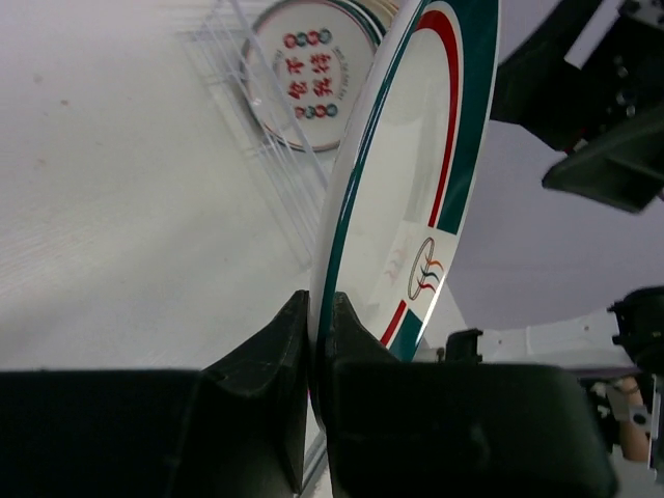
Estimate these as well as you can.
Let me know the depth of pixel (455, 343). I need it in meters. roughly 0.665m
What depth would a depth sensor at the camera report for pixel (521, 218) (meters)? roughly 0.829m
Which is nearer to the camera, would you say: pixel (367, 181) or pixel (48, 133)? pixel (367, 181)
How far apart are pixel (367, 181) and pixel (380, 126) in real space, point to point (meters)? roughly 0.024m
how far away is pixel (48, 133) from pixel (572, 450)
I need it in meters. roughly 0.464m
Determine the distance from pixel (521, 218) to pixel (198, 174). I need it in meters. roughly 0.643m
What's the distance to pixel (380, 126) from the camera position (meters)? roughly 0.174m
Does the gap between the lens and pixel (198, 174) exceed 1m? nope
